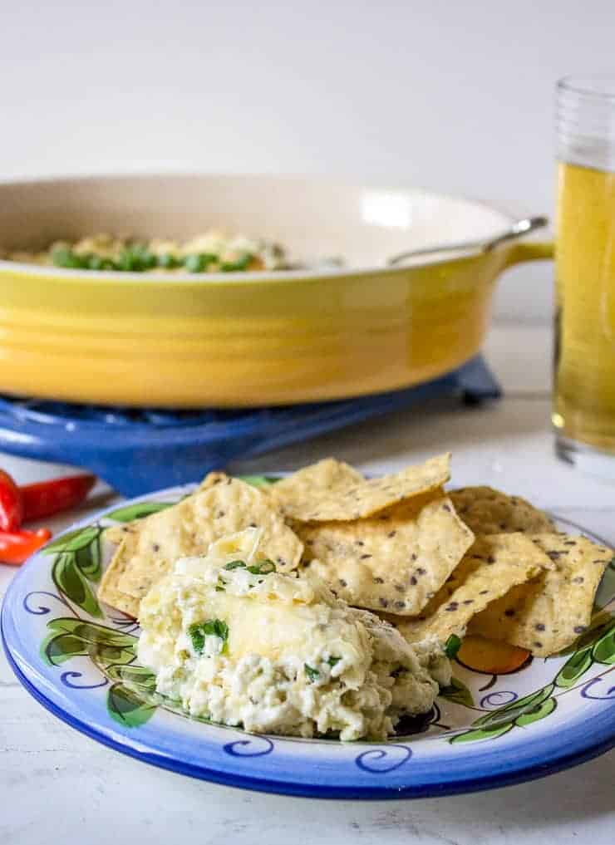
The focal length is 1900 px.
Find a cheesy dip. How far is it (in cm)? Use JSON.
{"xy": [280, 650], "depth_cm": 52.6}
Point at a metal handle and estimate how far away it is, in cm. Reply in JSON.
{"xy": [476, 244], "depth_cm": 79.4}
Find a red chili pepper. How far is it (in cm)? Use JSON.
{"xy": [55, 495], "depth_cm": 72.4}
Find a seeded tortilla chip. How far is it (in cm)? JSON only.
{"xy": [201, 533], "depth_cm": 62.9}
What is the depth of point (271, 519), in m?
0.62
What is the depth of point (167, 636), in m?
0.55
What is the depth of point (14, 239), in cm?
90.7
